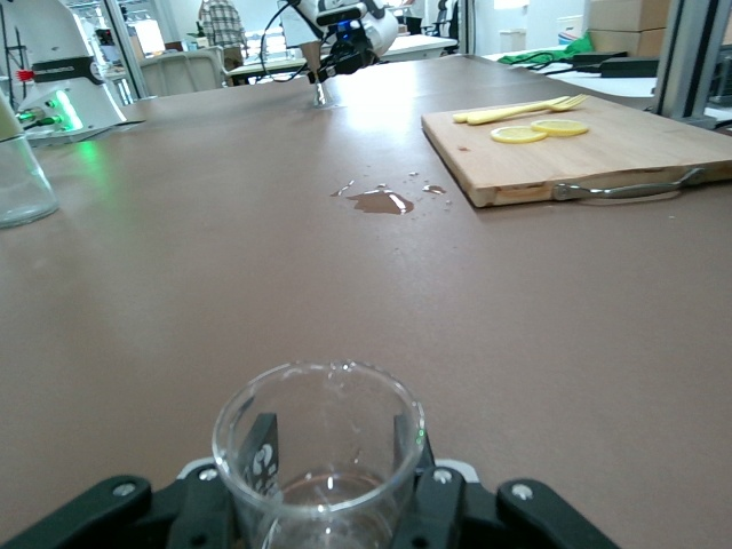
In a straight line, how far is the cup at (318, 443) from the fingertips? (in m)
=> 0.020
